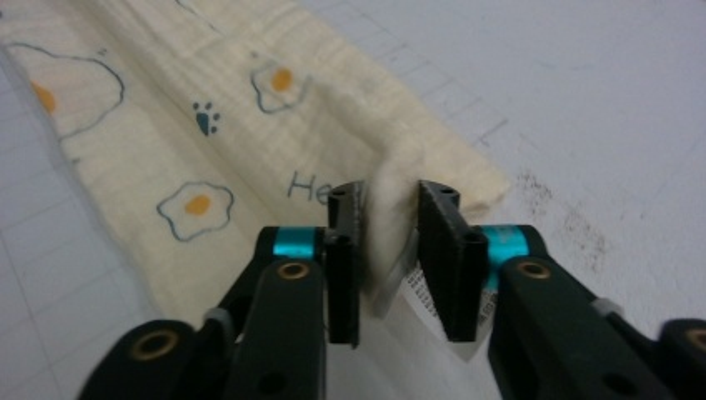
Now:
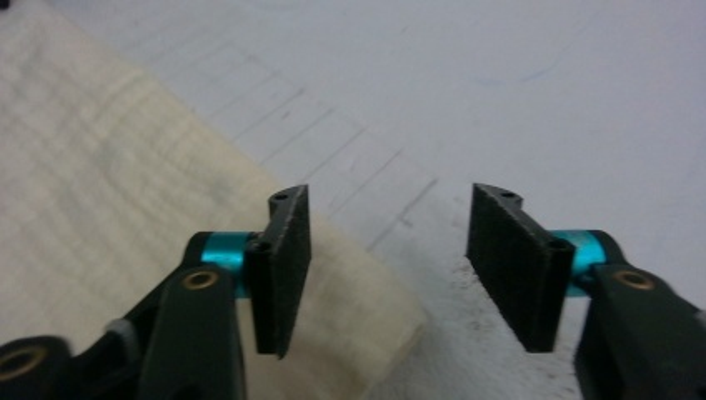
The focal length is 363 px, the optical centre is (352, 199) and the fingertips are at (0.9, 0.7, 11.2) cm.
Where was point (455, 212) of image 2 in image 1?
[520, 143]
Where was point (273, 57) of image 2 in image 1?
[382, 18]
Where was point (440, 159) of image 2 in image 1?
[509, 108]
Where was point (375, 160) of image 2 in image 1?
[462, 100]
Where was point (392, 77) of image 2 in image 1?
[474, 48]
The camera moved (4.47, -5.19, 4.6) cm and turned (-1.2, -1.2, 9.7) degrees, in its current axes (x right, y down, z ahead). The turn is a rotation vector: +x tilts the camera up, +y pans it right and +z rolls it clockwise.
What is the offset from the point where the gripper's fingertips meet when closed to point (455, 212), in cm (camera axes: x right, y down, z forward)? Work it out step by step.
In image 1: (520, 143)
Lens distortion: small
Corrected for the turn = (520, 143) rotated by (1.2, 1.2, -9.7) degrees = (517, 106)
Parallax in y = 106 - 212 = -106 px
Pixels from centre = 106 - 199 = -93 px
Depth = (focal length * move down - pixels from centre * move ahead) / parallax = (363 * (-5.19) - (-93) * 4.6) / (-106) = (-1883.97 - (-427.8)) / (-106) = -1456.17 / (-106) = 13.7 cm
Right of the camera = (x - centre x) * depth / focal length = (455 - 352) * 13.7 / 363 = 3.9 cm
Down from the camera = (y - centre y) * depth / focal length = (212 - 199) * 13.7 / 363 = 0.5 cm
From the fingertips = (right, down, depth) - fingertips = (3.9, 0.5, 13.7) - (0.9, 0.7, 11.2) = (3.0, -0.2, 2.5) cm
Would closing now pinch that exact spot? no
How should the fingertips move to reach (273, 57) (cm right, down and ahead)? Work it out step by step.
In image 1: (382, 18)
Lens distortion: small
Corrected for the turn = (382, 18) rotated by (1.2, 1.2, -9.7) degrees = (358, 5)
Parallax in x = 358 - 273 = 85 px
Pixels from centre = 358 - 352 = 6 px
Depth = (focal length * move right - pixels from centre * move ahead) / parallax = (363 * 4.47 - 6 * 4.6) / 85 = (1622.61 - 27.6) / 85 = 1595.01 / 85 = 18.8 cm
Right of the camera = (x - centre x) * depth / focal length = (273 - 352) * 18.8 / 363 = -4.1 cm
Down from the camera = (y - centre y) * depth / focal length = (57 - 199) * 18.8 / 363 = -7.4 cm
From the fingertips = (right, down, depth) - fingertips = (-4.1, -7.4, 18.8) - (0.9, 0.7, 11.2) = (-5.0, -8.1, 7.6) cm
Would closing now pinch that exact spot? no
